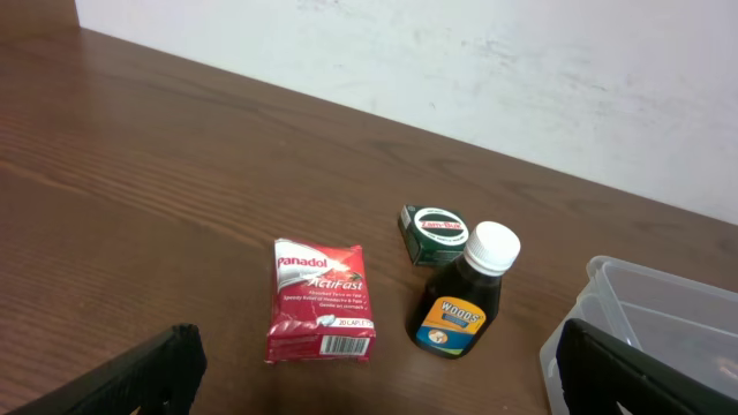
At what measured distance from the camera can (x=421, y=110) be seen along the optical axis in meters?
0.607

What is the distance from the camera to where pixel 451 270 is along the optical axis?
250 millimetres

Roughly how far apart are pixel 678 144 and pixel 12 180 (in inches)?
32.25

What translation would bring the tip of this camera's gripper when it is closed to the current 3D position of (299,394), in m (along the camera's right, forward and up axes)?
(-0.045, 0.139, -0.084)

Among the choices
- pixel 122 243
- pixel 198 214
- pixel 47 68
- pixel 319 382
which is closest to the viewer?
pixel 319 382

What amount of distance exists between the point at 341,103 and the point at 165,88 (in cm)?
26.1

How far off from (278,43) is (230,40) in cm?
8.2

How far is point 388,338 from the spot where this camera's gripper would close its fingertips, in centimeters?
20.0

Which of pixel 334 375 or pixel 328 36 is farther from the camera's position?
pixel 328 36

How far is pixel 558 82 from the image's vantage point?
54.7 cm

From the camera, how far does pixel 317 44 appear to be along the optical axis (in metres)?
0.577

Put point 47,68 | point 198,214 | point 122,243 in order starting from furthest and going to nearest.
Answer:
point 47,68, point 198,214, point 122,243

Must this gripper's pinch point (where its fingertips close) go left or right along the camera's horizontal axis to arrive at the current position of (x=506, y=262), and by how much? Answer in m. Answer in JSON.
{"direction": "right", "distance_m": 0.082}

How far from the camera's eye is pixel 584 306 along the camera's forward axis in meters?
0.249

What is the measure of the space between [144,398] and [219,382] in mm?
177

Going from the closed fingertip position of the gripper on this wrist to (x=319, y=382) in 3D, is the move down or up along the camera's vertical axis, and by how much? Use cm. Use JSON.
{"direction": "down", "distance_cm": 8.0}

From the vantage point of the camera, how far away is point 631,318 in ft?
0.886

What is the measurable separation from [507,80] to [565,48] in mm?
84

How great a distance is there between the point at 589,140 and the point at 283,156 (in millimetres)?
472

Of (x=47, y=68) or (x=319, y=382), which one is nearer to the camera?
(x=319, y=382)

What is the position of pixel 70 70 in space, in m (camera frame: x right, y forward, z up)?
(-0.402, 0.495, 0.184)

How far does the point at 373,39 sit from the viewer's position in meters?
0.560

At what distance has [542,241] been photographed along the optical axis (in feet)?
1.457

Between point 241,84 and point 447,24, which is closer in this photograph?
point 447,24

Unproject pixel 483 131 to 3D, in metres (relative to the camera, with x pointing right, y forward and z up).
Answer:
(0.182, 0.609, 0.124)

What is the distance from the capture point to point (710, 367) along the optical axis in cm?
29.5

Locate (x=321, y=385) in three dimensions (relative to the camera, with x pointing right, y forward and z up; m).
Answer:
(-0.033, 0.243, -0.115)
